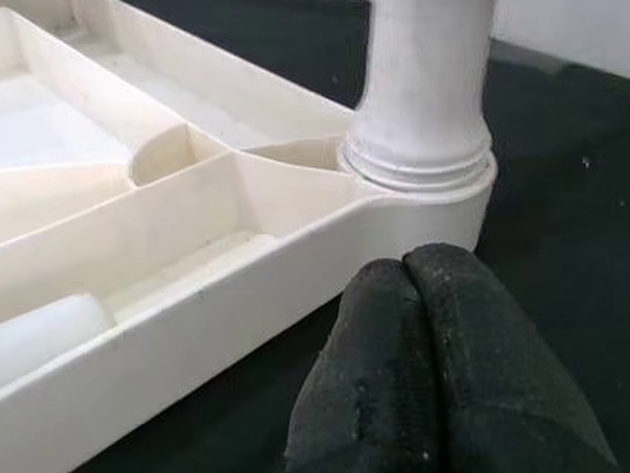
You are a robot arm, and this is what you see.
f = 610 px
Which sits closer to the camera, the point at 104,21 or the point at 406,275, in this frame? Use a full sentence.
Between the point at 406,275 and the point at 104,21, the nearer to the camera turns out to be the point at 406,275.
What is the depth value of the point at 233,150? [centimeters] Use a full sentence.
The range from the camera to the point at 233,150 is 19.4 centimetres.
The point at 120,48 — depth? [centimeters] Use a full sentence.
In this image, the depth of the point at 120,48 is roughly 35.8 centimetres.
